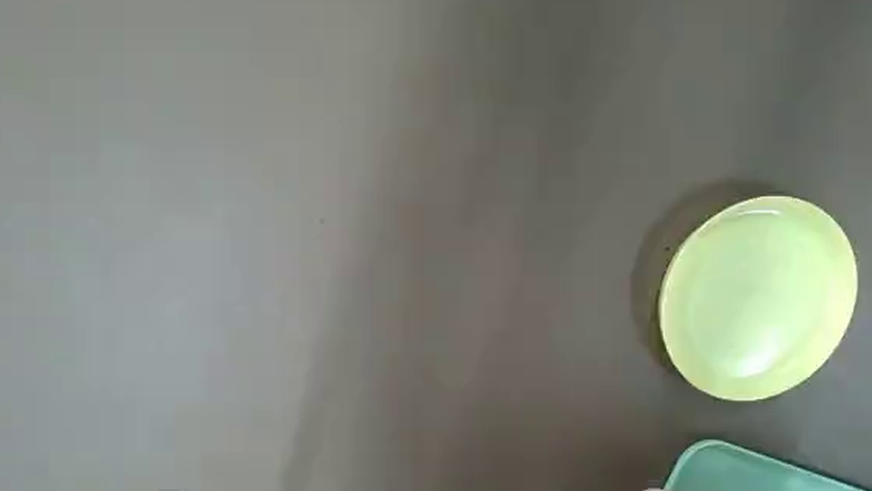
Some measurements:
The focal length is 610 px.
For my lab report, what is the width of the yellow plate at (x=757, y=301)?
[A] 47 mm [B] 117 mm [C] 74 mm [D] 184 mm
D
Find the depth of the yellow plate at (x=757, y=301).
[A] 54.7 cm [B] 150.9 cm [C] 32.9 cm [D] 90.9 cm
A
